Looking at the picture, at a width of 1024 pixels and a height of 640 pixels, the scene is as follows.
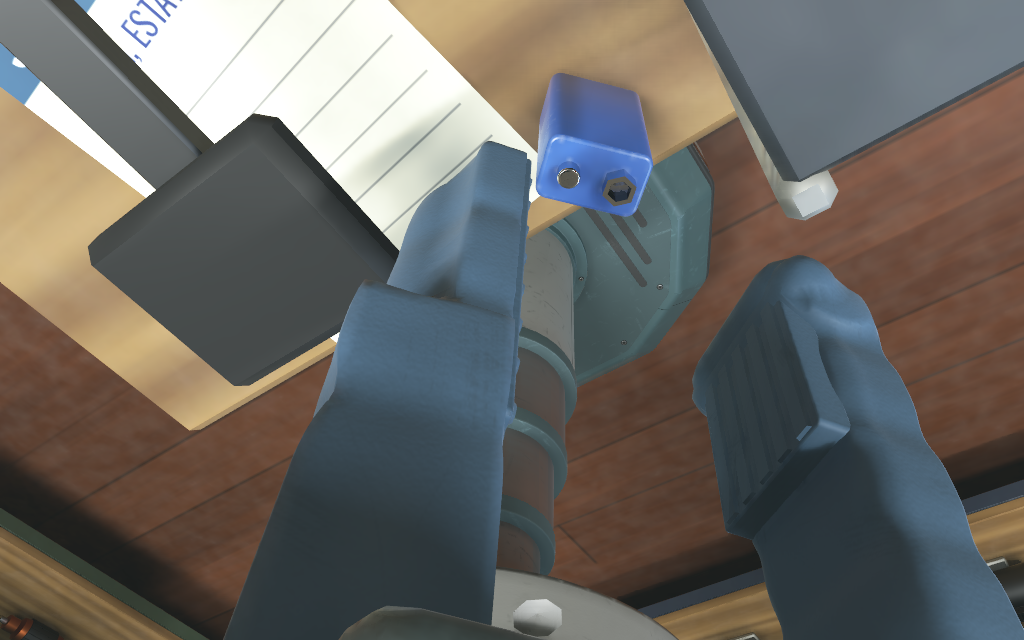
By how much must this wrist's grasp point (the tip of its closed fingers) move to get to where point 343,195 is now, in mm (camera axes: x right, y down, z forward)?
(-36, -9, 18)

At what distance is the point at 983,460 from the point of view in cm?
143.5

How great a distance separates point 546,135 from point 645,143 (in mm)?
25

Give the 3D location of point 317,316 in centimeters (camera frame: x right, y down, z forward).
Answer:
(-4.5, -0.1, 18.0)

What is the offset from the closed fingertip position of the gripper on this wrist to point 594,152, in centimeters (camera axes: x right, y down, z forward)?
(2.1, -2.3, 3.7)

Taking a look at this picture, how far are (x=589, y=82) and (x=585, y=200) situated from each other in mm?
44

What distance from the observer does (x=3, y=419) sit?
1.510 m

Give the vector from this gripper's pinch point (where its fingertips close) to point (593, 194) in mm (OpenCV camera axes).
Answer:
(21, -13, 43)

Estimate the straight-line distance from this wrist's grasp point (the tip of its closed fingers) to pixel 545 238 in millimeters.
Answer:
779

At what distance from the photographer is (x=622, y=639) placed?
428 millimetres

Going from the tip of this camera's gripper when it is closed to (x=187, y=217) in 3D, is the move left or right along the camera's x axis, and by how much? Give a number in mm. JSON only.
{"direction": "left", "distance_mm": 69}

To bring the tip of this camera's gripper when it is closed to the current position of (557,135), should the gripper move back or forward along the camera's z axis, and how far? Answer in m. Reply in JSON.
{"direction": "forward", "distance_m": 0.035}

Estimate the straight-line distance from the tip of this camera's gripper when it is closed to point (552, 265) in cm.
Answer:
74.1

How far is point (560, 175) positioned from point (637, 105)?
4.3 cm

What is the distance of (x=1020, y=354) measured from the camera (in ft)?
4.215

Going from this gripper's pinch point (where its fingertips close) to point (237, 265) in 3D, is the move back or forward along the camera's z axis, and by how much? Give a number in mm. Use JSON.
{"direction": "forward", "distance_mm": 23}

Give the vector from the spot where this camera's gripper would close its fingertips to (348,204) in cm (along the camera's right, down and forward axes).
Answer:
(-3.5, -0.7, 1.8)

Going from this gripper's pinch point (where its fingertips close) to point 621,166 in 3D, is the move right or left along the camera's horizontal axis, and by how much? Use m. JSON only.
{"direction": "right", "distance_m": 0.027}

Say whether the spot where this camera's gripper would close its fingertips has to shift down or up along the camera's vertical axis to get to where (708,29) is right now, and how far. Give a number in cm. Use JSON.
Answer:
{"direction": "up", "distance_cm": 2.0}

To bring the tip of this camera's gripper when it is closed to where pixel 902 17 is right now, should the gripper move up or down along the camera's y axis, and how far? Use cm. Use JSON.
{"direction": "up", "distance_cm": 2.0}
